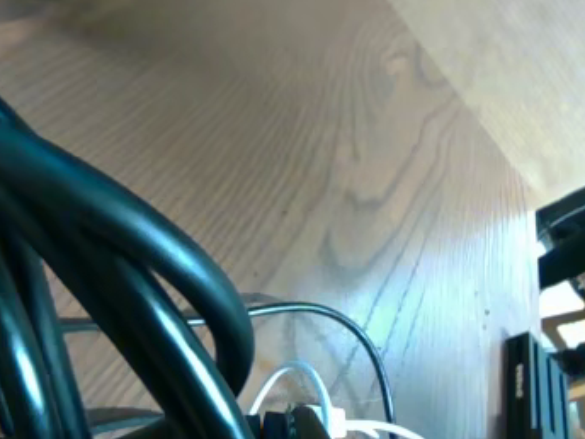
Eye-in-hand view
Which is closest to the camera between the surface at 521,397 and the surface at 281,157? Reply in plain English.
Answer: The surface at 281,157 sits closer.
Which is closest to the camera between the surface at 187,111 and the surface at 453,188? Reply in plain English.
Answer: The surface at 187,111 sits closer.
Which is closest to the camera between the surface at 568,407 and the surface at 257,106? Reply in plain English.
Answer: The surface at 257,106 sits closer.
dist the surface at 568,407 to the surface at 453,188? Round it. Reply in plain English.
Answer: That's roughly 0.23 m.
